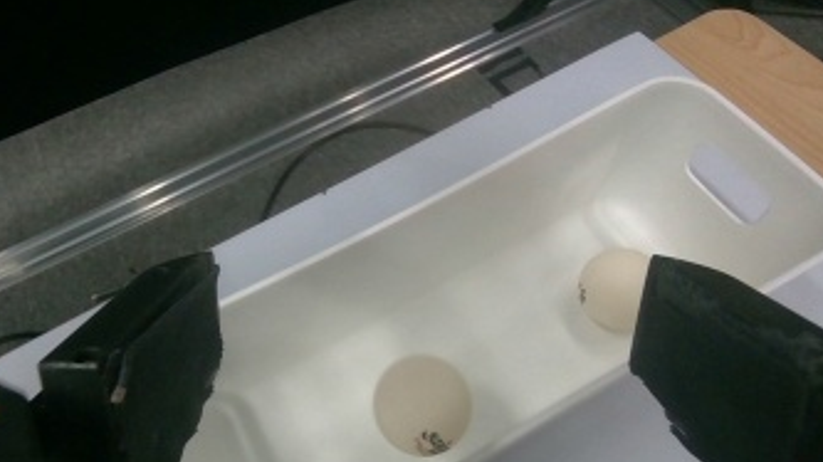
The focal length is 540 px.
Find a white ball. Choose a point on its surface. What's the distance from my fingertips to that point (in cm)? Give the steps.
Where the fingertips would meet: pixel (414, 297), depth ≈ 11.2 cm
White ball: pixel (611, 282), depth ≈ 25.3 cm
Forward = object depth - fingertip depth = 25.3 - 11.2 = 14.1 cm
Right of the fingertips ≈ 10.5 cm
Down from the fingertips ≈ 0.4 cm
Distance = sqrt(forward^2 + right^2 + down^2) = sqrt(14.1^2 + 10.5^2 + 0.4^2) = 17.6 cm
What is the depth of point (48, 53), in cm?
101.3
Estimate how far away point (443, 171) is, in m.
0.338
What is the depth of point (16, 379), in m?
0.301
